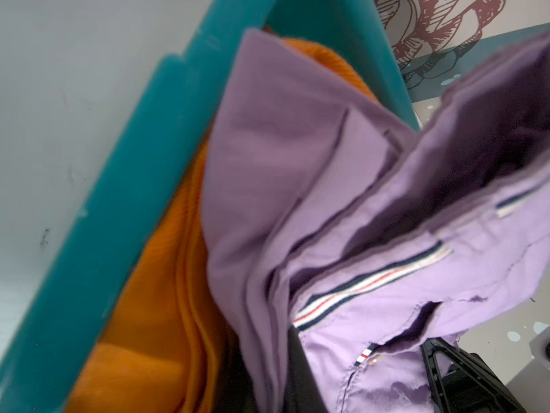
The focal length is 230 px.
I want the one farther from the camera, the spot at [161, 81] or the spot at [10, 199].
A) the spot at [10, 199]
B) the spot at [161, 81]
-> A
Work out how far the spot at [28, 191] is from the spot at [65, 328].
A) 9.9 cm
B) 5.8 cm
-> A
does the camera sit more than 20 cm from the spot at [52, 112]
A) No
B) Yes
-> A
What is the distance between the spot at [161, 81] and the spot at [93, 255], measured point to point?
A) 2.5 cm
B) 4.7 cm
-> B
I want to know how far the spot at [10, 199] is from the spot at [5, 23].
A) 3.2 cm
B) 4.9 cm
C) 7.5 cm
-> C
